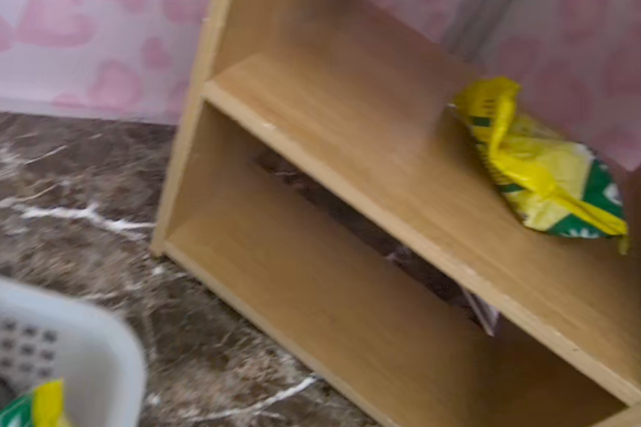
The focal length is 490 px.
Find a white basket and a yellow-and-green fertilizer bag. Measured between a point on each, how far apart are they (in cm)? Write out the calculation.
White basket: pixel (40, 334), depth ≈ 25.8 cm
Yellow-and-green fertilizer bag: pixel (552, 178), depth ≈ 30.7 cm
Difference in the image plane ≈ 31.2 cm
Depth difference = 30.7 − 25.8 = 4.9 cm
Straight-line distance = √(difference in the image plane² + depth difference²) = √(31.2² + 4.9²) = 31.6 cm
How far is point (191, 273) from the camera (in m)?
0.429
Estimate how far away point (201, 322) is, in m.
0.402
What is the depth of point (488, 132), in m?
0.305
